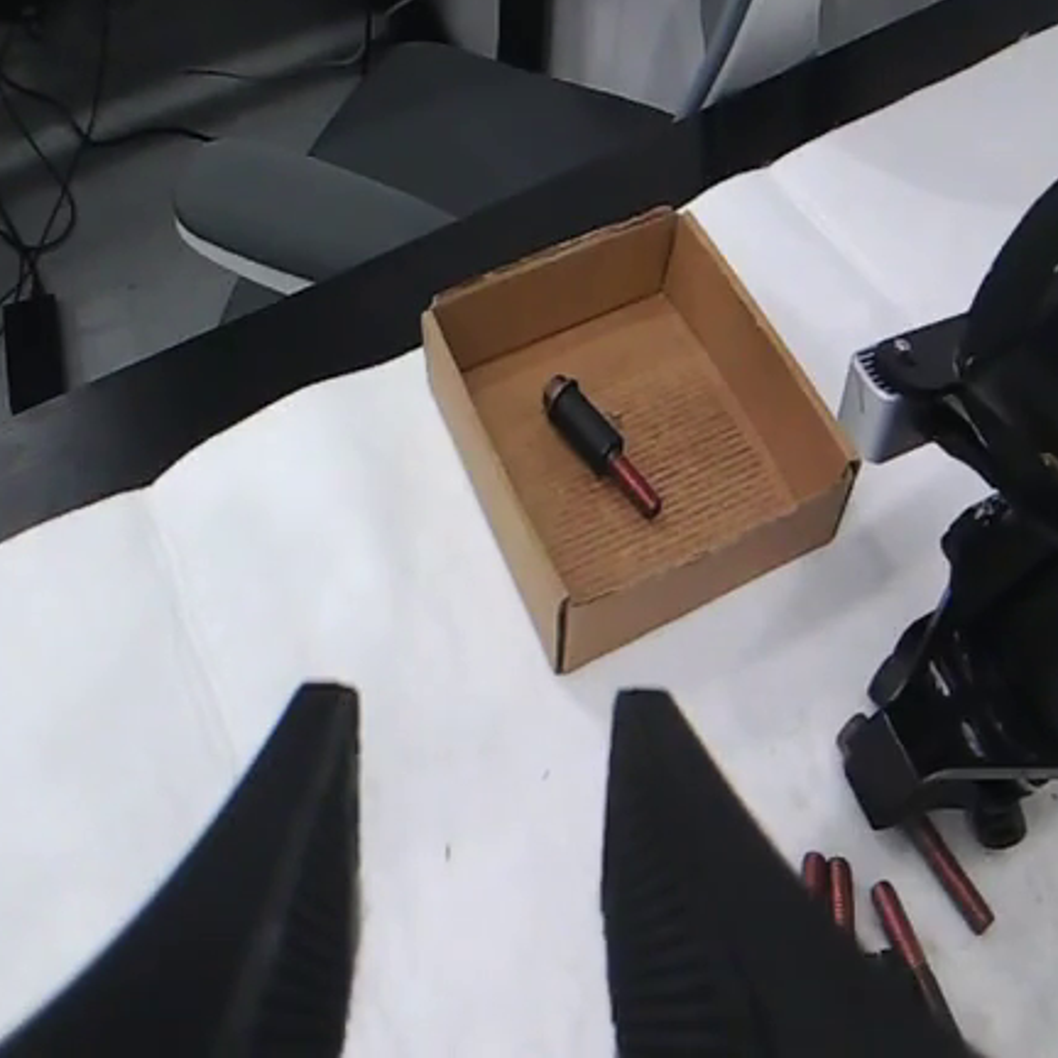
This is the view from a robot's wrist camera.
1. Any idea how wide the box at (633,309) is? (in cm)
Roughly 14.9 centimetres.
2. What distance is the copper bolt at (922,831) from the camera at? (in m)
Roughly 0.435 metres.
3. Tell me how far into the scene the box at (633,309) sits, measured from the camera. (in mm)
Roughly 608 millimetres.
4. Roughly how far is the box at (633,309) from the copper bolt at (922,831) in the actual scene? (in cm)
Roughly 27.8 centimetres.
